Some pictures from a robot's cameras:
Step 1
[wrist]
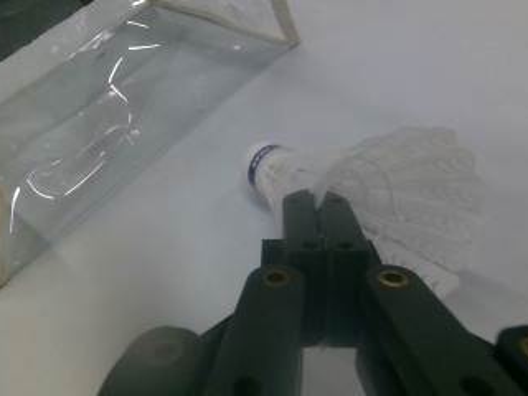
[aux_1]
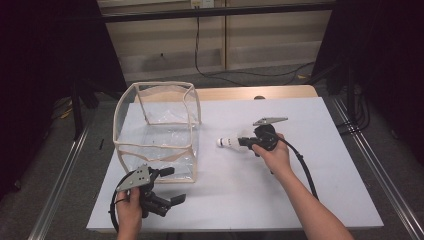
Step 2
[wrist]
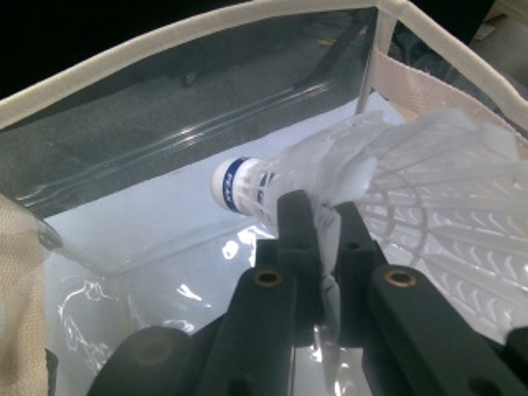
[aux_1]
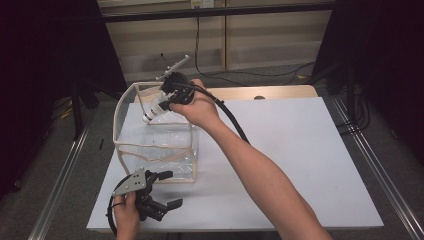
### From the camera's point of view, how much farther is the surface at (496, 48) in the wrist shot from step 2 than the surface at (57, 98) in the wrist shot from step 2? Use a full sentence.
Depth-wise, the surface at (496, 48) in the wrist shot from step 2 exceeds the surface at (57, 98) in the wrist shot from step 2 by 56.8 inches.

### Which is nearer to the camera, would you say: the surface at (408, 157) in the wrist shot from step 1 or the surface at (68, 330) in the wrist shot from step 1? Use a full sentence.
The nearer to the camera, of the surface at (408, 157) in the wrist shot from step 1 and the surface at (68, 330) in the wrist shot from step 1, is the surface at (408, 157) in the wrist shot from step 1.

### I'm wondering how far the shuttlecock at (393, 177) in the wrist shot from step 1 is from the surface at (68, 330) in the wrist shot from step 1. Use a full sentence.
Measured in 3D, the distance from the surface at (68, 330) in the wrist shot from step 1 to the shuttlecock at (393, 177) in the wrist shot from step 1 is 6.5 inches.

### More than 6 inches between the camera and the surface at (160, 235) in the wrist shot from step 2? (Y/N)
Y

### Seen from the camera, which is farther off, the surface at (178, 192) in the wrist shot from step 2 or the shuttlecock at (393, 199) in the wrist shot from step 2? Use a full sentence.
Of the pair the surface at (178, 192) in the wrist shot from step 2 and the shuttlecock at (393, 199) in the wrist shot from step 2, the one farther out is the surface at (178, 192) in the wrist shot from step 2.

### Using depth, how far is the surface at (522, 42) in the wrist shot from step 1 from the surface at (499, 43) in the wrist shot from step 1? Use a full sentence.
The distance separating the surface at (522, 42) in the wrist shot from step 1 and the surface at (499, 43) in the wrist shot from step 1 is roughly 0.5 inches.

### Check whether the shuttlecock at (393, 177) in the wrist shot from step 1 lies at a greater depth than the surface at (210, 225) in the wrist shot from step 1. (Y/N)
N

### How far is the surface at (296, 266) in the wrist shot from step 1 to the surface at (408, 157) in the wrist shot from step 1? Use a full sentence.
A straight line from the surface at (296, 266) in the wrist shot from step 1 to the surface at (408, 157) in the wrist shot from step 1 would be 2.7 inches long.

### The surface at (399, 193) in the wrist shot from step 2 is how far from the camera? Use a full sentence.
The camera depth at the surface at (399, 193) in the wrist shot from step 2 is 6.4 inches.

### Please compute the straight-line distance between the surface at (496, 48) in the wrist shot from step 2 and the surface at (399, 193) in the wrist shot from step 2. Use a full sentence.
distance from the surface at (496, 48) in the wrist shot from step 2 to the surface at (399, 193) in the wrist shot from step 2 is roughly 74.6 inches

